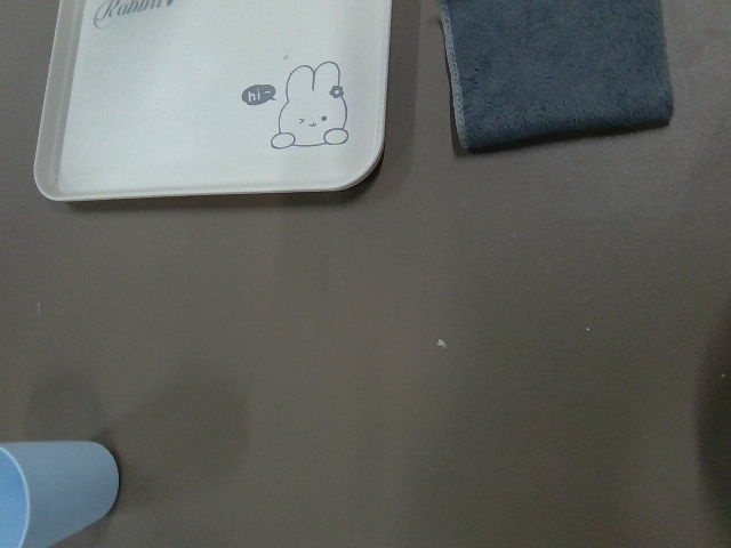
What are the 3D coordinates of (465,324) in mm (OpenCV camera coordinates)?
(60, 32, 322)

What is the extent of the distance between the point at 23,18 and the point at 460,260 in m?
0.481

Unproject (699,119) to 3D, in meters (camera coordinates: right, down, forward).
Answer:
(0.188, -0.086, 0.297)

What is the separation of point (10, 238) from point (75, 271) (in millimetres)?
85

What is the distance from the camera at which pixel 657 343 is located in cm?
28.8

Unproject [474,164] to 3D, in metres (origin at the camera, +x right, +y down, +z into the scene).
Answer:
(0.068, -0.068, 0.335)

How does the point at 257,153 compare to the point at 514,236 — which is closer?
the point at 514,236

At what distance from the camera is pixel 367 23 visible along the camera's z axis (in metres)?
0.373

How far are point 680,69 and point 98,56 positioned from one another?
44.5 cm

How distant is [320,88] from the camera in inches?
14.89

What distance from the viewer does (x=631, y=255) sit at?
0.298 m

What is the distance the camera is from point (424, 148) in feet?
1.140

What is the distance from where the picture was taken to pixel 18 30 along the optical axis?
1.630 feet

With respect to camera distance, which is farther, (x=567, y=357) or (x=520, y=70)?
(x=520, y=70)

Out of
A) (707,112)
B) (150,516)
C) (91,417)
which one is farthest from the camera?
(91,417)

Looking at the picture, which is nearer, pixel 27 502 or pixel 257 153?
pixel 27 502

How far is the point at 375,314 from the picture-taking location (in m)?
0.342

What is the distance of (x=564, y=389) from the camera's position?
299 mm

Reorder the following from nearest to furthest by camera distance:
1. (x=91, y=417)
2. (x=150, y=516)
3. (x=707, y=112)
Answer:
(x=707, y=112) → (x=150, y=516) → (x=91, y=417)

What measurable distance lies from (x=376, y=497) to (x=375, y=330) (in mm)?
102

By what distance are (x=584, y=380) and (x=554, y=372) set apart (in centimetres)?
1.6

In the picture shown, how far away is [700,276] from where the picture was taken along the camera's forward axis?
11.24 inches

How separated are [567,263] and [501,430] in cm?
10.5
